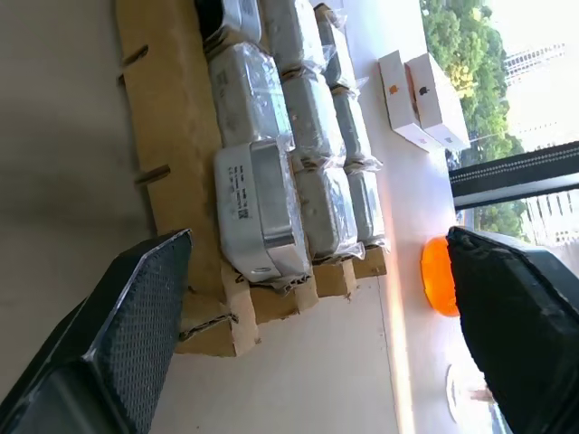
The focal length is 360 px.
lens-to-point x=417, y=83 distance (cm)	39.3
lens-to-point x=411, y=342 distance (cm)	32.7
lens-to-point x=351, y=201 distance (cm)	18.8
lens-to-point x=154, y=397 distance (cm)	7.2
lens-to-point x=469, y=402 distance (cm)	40.8
lens-to-point x=339, y=98 distance (cm)	21.1
point x=374, y=226 range from camera (cm)	20.9
distance between point x=351, y=201 and point x=154, y=397 (cm)	13.9
